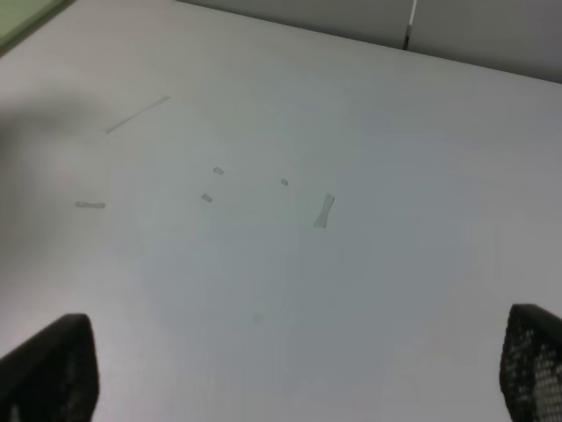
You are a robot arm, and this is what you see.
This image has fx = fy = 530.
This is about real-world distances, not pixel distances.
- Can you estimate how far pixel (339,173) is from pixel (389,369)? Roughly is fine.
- 8 inches
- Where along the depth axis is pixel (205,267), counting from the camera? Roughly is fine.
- 17 inches
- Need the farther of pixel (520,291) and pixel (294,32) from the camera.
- pixel (294,32)
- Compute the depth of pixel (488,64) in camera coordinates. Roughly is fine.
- 25 inches
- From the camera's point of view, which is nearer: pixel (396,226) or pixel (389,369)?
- pixel (389,369)
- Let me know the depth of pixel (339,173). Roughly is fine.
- 20 inches
